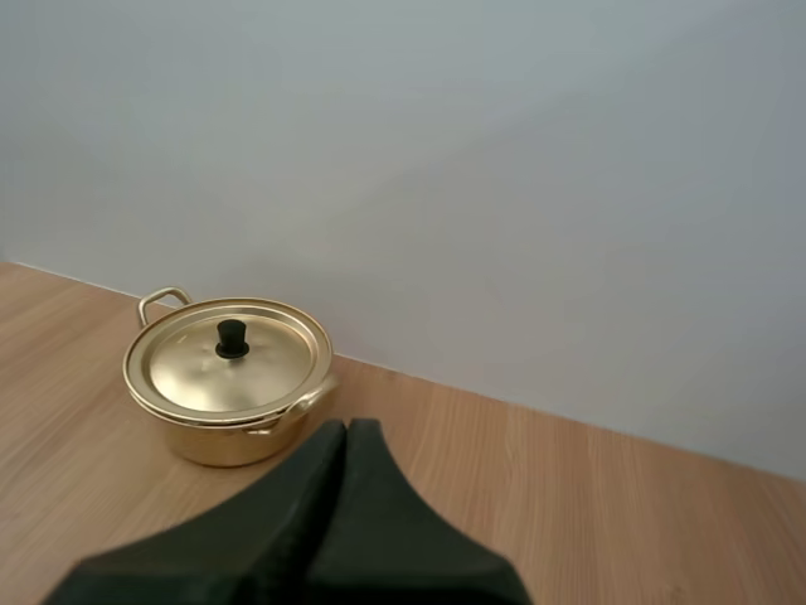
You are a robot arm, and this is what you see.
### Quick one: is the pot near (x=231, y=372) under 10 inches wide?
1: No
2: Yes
2: Yes

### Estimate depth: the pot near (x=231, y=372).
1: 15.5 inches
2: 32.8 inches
1: 15.5 inches

